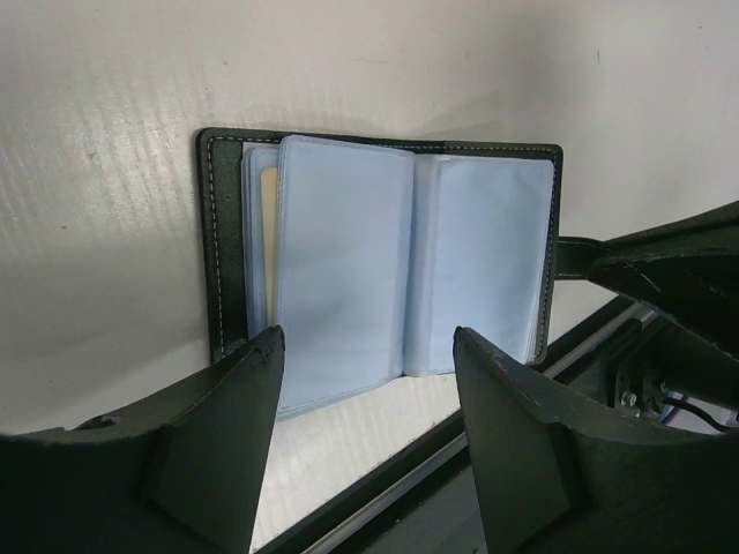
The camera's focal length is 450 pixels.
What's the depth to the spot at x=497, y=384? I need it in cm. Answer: About 9.7 centimeters.
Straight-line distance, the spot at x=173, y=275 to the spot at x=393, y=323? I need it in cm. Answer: About 8.5 centimeters.
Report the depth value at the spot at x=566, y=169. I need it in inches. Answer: About 10.2 inches.
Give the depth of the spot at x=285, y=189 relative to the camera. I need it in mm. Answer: About 141 millimeters.
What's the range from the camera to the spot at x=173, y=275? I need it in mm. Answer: About 134 millimeters.
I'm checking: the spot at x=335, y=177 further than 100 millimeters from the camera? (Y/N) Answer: Y.
